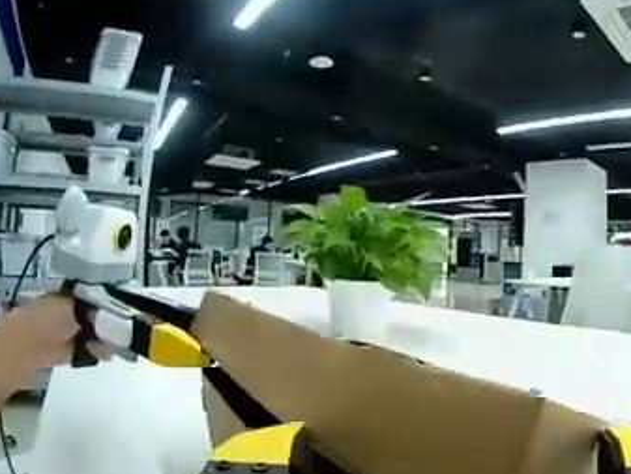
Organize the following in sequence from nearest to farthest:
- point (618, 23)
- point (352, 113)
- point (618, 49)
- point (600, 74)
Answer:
point (618, 23)
point (618, 49)
point (600, 74)
point (352, 113)

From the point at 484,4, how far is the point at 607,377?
2.547 meters

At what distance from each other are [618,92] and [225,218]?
17.182 ft

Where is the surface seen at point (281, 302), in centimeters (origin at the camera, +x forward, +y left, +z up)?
(138.3, 12.4, -22.6)

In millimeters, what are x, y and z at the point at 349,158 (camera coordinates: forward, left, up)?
(5297, -433, 1064)

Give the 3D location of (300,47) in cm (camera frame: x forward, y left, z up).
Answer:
(316.8, 22.4, 161.9)

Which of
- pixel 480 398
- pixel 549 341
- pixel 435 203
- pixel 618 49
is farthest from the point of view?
pixel 435 203

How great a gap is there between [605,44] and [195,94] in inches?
152.24

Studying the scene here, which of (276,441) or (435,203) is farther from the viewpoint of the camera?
(435,203)

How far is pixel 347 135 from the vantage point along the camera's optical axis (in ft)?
15.742

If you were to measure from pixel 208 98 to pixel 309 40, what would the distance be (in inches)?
59.76

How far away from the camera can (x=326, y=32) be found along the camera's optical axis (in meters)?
2.892

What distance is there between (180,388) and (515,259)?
5.207 meters

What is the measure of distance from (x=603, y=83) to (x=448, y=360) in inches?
127.44

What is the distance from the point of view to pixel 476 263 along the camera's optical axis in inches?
195.72

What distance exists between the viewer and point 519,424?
5.7 cm

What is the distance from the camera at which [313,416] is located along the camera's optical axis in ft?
0.328

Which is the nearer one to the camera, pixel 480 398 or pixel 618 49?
pixel 480 398

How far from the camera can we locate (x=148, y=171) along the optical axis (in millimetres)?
2197

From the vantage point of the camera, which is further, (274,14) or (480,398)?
(274,14)

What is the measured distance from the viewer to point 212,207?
5.871m

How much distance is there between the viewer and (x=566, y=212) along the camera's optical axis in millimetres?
4632

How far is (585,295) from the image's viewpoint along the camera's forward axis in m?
0.946
